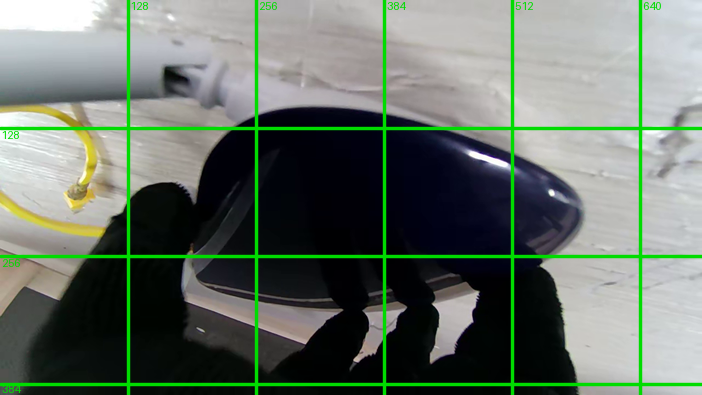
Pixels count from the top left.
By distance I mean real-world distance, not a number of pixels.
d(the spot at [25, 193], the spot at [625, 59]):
15.1 in.
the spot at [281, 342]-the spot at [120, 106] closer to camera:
The spot at [120, 106].
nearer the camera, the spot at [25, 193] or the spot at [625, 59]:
The spot at [625, 59].
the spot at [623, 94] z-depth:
3.0 in.
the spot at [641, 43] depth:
2.6 in.
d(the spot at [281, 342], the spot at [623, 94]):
17.7 in.
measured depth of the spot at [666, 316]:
6.2 in.
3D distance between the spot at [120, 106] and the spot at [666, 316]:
11.4 in.
